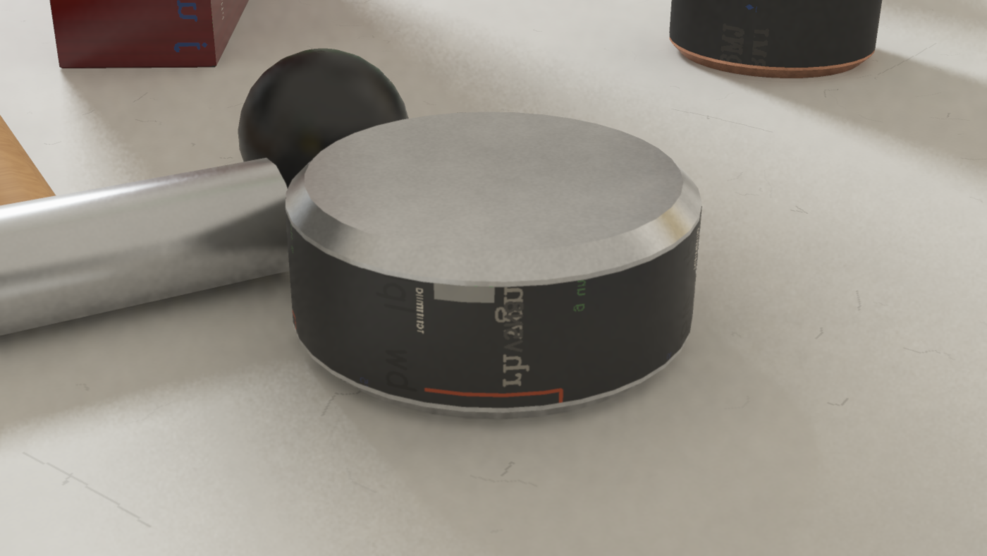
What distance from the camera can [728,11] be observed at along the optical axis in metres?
0.43

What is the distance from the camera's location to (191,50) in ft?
1.44

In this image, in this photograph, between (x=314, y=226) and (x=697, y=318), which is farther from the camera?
(x=697, y=318)

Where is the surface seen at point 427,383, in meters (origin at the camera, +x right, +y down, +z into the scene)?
(-0.012, 0.019, 0.235)

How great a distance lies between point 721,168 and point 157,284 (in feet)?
0.54

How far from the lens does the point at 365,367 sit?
0.787 feet

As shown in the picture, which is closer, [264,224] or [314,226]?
[314,226]

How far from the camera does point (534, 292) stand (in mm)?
225

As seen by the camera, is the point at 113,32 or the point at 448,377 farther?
the point at 113,32

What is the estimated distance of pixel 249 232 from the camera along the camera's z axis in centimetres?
27.8

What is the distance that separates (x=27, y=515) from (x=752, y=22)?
0.981ft

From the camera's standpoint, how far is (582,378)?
0.24 m

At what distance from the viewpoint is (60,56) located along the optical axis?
1.439ft

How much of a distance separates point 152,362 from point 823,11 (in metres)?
0.27

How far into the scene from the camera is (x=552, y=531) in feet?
0.69

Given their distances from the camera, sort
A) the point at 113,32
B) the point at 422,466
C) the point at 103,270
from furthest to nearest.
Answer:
1. the point at 113,32
2. the point at 103,270
3. the point at 422,466

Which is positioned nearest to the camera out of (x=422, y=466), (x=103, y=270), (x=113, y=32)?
(x=422, y=466)

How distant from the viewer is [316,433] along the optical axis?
23.6cm

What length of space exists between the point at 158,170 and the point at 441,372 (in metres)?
0.16

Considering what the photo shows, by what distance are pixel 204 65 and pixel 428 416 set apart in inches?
9.51

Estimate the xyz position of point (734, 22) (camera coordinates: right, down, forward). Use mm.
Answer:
(82, -87, 431)

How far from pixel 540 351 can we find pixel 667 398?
0.107 feet

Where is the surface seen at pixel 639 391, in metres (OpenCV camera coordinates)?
(0.029, 0.022, 0.250)
